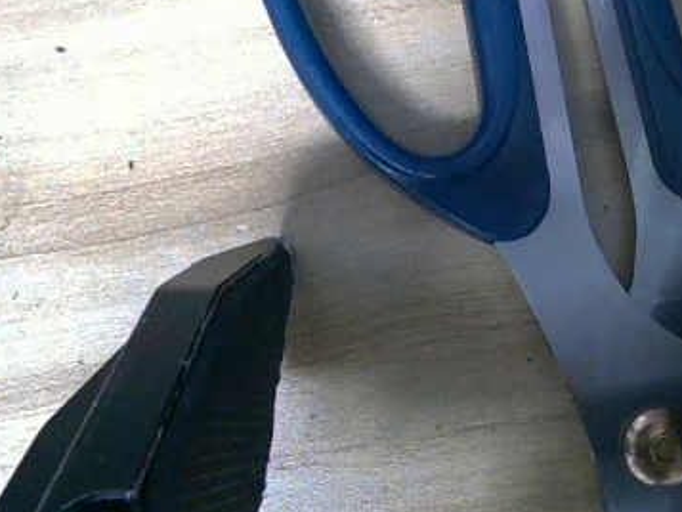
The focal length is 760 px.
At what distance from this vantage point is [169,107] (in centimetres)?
11.1

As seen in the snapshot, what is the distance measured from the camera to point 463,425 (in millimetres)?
106

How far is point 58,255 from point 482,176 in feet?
0.203

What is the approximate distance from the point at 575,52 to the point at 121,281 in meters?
0.072

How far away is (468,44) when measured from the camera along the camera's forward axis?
10.0 centimetres

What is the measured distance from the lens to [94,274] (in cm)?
11.3

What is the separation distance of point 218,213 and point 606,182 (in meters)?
0.055

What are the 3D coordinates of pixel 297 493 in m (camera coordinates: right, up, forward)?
(-0.006, -0.033, 0.109)

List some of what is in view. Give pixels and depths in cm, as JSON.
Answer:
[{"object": "blue-handled scissors", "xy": [589, 115], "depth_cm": 10.0}]

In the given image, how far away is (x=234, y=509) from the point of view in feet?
0.274

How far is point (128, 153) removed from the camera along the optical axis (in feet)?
0.366

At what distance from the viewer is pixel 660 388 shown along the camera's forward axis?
0.315ft

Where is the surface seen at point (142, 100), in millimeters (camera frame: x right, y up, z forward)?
(-28, 23, 111)

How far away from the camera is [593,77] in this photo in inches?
3.95

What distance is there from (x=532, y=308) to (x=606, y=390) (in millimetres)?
14
